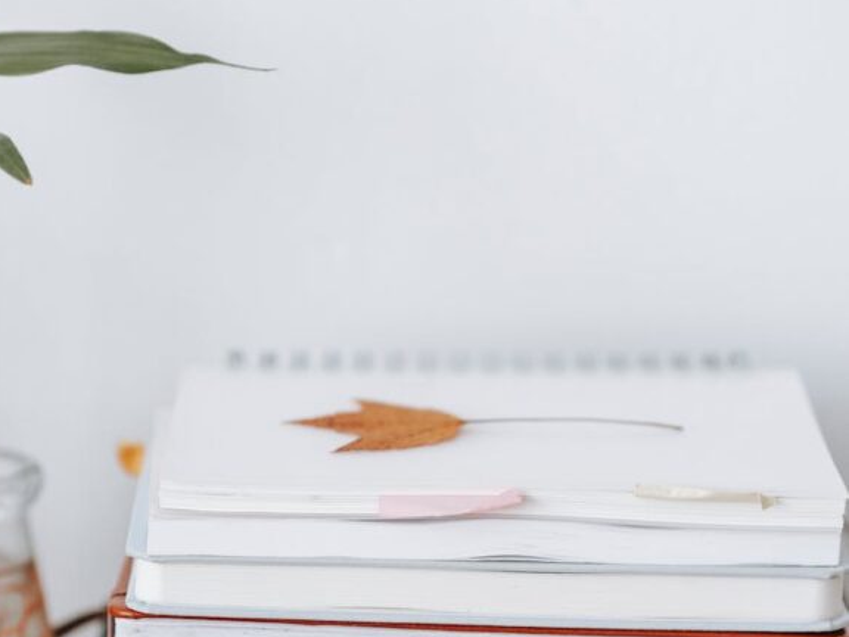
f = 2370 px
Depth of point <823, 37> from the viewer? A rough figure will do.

0.69 metres.

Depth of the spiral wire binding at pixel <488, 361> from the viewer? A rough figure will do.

0.71 metres.

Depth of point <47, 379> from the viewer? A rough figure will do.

0.73 metres.

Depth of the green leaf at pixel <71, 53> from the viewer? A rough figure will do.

0.64 metres.

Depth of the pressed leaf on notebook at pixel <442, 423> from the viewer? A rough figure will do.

0.64 metres.

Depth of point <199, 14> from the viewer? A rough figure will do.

0.70 metres.

